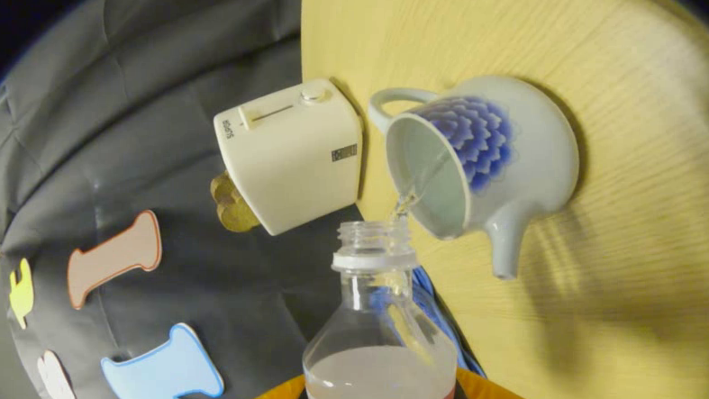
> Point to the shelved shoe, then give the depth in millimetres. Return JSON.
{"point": null, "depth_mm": null}
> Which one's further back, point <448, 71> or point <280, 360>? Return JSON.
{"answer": "point <280, 360>"}
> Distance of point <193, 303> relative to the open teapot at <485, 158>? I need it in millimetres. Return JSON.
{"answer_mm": 516}
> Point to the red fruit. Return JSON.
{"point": null}
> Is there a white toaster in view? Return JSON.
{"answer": true}
